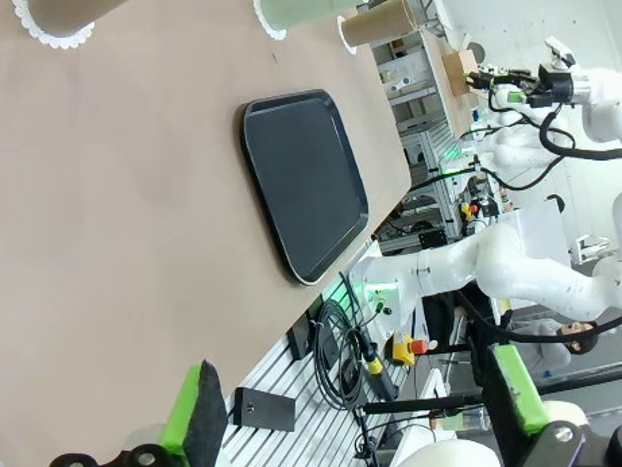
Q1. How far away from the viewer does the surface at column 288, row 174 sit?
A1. 689 millimetres, roughly.

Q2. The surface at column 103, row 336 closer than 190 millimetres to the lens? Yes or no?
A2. no

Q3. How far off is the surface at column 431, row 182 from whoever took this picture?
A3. It's roughly 2465 millimetres from the lens.

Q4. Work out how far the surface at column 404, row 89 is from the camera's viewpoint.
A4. Approximately 2864 millimetres.

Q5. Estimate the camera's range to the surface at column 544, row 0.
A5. Maybe 4239 millimetres.

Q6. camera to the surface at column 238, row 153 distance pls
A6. The depth is 596 millimetres.

